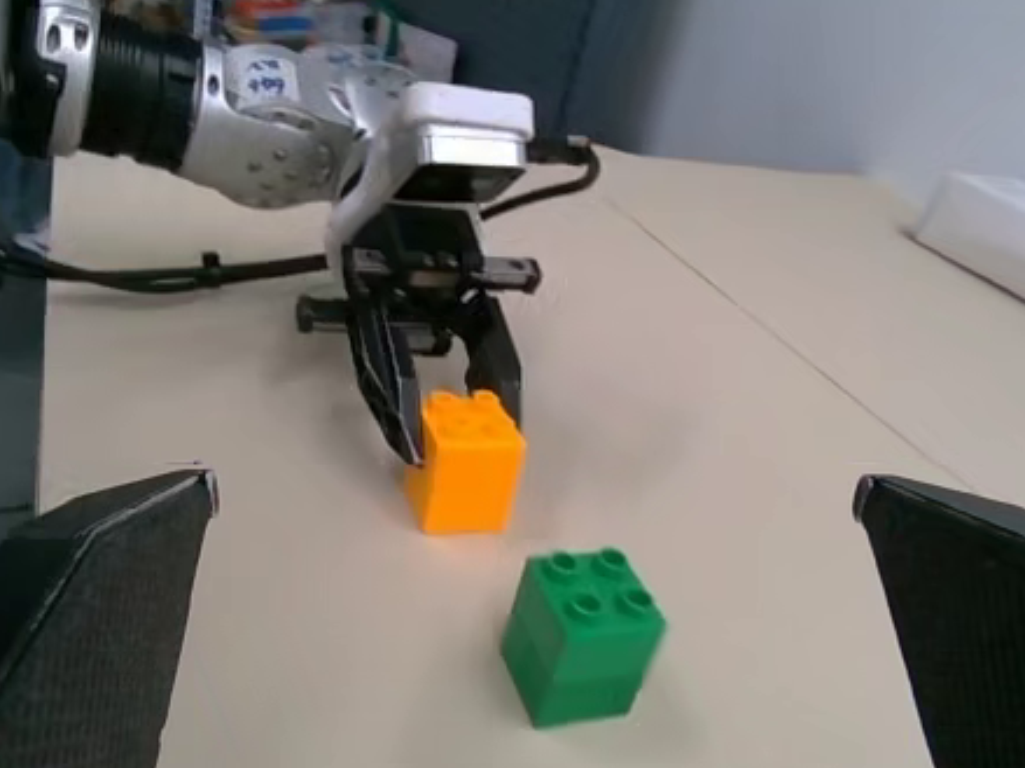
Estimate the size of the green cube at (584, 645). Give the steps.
True size: about 4.6 cm
Opposite edges: (570, 554), (596, 718)
Size in the image = sqrt((596 - 570)^2 + (718 - 554)^2) = 166 px
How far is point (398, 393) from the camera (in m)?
0.313
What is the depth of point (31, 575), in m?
0.068
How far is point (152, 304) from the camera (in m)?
0.408
